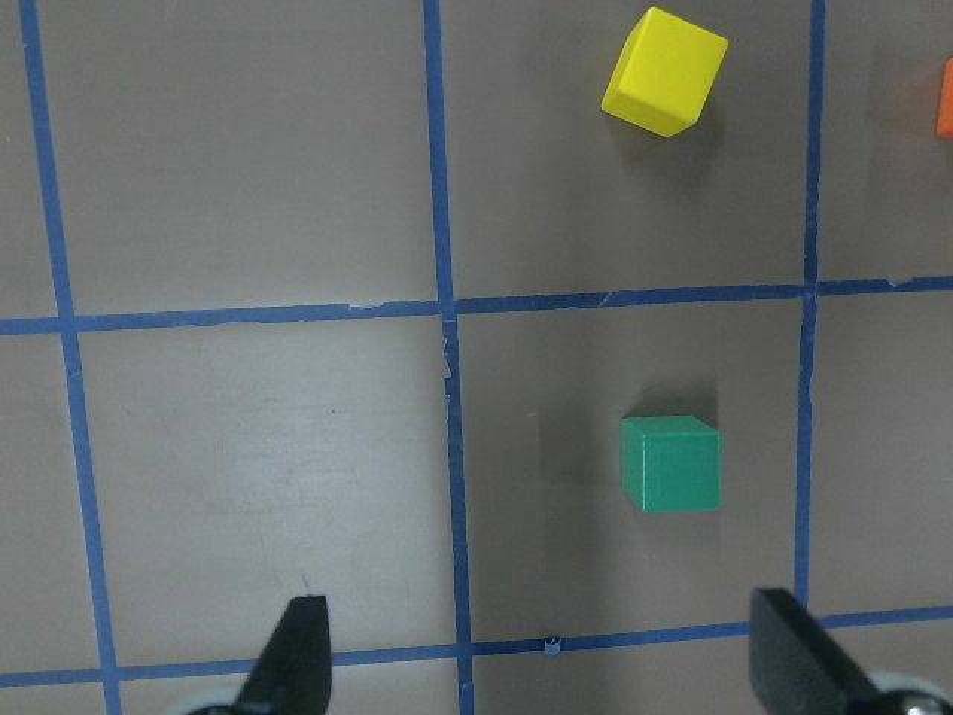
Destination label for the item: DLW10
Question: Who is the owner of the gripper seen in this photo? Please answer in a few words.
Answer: The photo cannot show that.

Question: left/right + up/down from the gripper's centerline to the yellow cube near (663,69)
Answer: 88 millimetres to the right; 193 millimetres up

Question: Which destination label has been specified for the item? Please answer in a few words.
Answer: The label is DLW10.

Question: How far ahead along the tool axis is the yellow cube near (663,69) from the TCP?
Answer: About 249 millimetres

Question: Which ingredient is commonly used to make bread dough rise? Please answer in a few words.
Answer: Yeast is commonly used.

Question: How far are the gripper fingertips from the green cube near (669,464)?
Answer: About 275 millimetres

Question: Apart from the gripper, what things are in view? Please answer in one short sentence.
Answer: There is a yellow cube, a green cube, part of an orange object and a grey surface marked with blue lines.

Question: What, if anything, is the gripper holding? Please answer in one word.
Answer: Nothing

